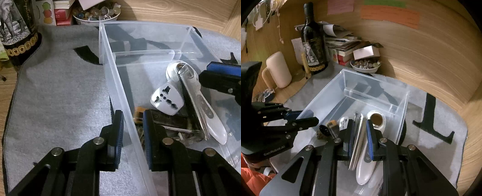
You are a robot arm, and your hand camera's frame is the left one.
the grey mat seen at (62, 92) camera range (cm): 19
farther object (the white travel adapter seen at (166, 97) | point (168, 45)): point (168, 45)
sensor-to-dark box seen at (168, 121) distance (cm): 16
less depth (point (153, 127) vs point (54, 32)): point (153, 127)
